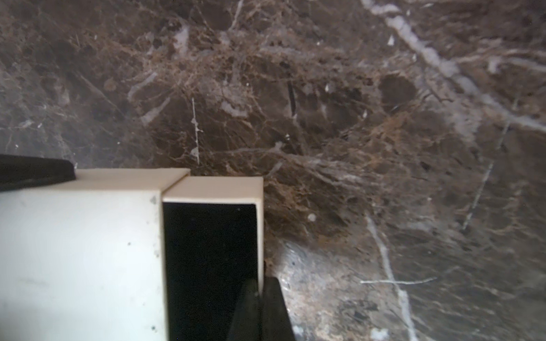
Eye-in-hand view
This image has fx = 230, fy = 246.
Depth to point (381,109), please. (Unit: mm) Format: JSON
Answer:
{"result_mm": 114}
From the camera, how far is point (270,132)? (Unit: mm) Format: JSON
Answer:
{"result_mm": 124}
Work out how far point (110,23) is from the camera's viewpoint. (Unit: mm) Format: JSON
Answer:
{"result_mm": 129}
What's the depth to point (338,175)? (Unit: mm) Format: JSON
Answer:
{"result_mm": 122}
What's the camera depth reading for point (393,267)? (Unit: mm) Format: JSON
Answer:
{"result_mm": 124}
If you stretched a string from point (330,316) straight to point (110,23), how long would it be? (Unit: mm) Format: JSON
Answer:
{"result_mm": 202}
What's the z-distance of point (107,136) from the camera? (Unit: mm) Format: JSON
Answer:
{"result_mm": 140}
what is distance of point (330,316) to the camera
(Unit: mm) Format: JSON
Answer:
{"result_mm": 134}
